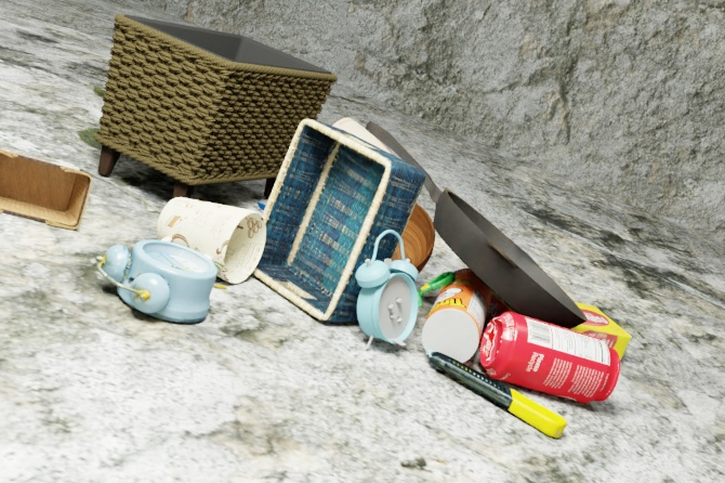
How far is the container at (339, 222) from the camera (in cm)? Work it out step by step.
Edge pixels: (368, 143), (293, 303)
Actual size across the view ≈ 19.4 cm
Size in the image = √((368 − 293)² + (303 − 143)²) = 177 px
Focal length ≈ 990 px
Depth = focal length × actual size ÷ size in the image = 990 × 19.4 ÷ 177 = 108.5 cm
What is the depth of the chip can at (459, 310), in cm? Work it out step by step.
Edge pixels: (461, 269), (461, 362)
Actual size across the view ≈ 10.9 cm
Size in the image = 362 − 269 = 93 px
Depth = focal length × actual size ÷ size in the image = 990 × 10.9 ÷ 93 = 116.0 cm
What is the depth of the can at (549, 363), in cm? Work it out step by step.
Edge pixels: (480, 339), (618, 380)
Actual size across the view ≈ 15.8 cm
Size in the image = √((618 − 480)² + (380 − 339)²) = 144 px
Depth = focal length × actual size ÷ size in the image = 990 × 15.8 ÷ 144 = 108.6 cm
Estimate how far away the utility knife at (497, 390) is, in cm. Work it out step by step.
Edge pixels: (429, 354), (564, 431)
Actual size across the view ≈ 15.9 cm
Size in the image = √((564 − 429)² + (431 − 354)²) = 155 px
Depth = focal length × actual size ÷ size in the image = 990 × 15.9 ÷ 155 = 101.6 cm
